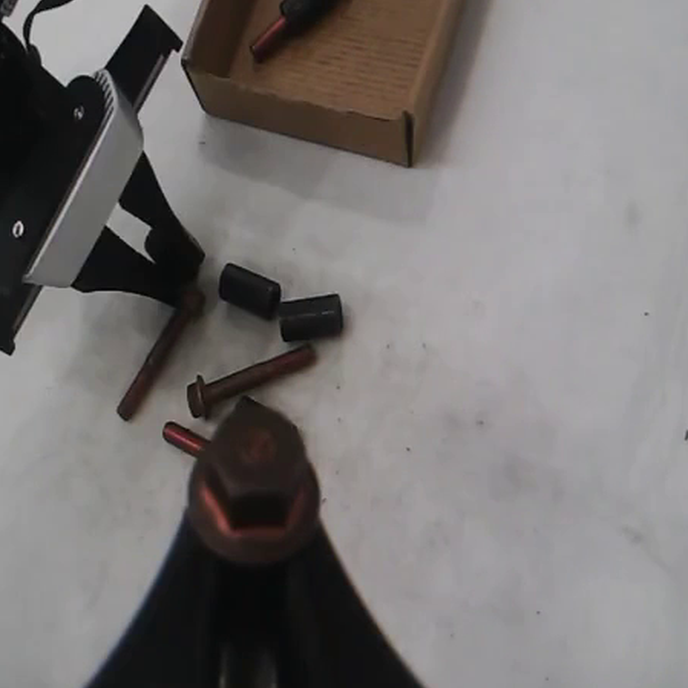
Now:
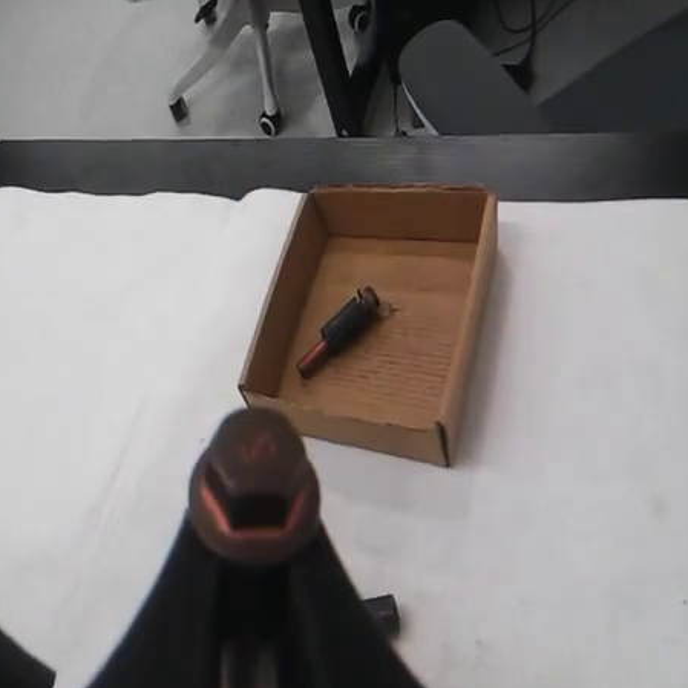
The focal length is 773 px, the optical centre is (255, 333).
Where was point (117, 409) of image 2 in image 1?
hidden
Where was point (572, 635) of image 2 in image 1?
[522, 339]
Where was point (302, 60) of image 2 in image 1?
out of view
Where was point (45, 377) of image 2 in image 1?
out of view
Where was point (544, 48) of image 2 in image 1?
out of view
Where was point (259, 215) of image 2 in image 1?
out of view
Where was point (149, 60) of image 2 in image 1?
out of view
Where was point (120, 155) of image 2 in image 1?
out of view
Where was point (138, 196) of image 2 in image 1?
out of view
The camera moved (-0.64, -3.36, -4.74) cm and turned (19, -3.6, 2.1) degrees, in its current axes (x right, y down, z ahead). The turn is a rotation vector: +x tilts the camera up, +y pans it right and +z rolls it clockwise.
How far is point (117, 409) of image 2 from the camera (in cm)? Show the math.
Same point in image 1: hidden, so can't triangulate
Depth by eye ~ 59.1 cm
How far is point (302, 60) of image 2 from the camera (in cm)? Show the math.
Same point in image 1: out of view, so can't triangulate
Depth by eye ~ 200.7 cm
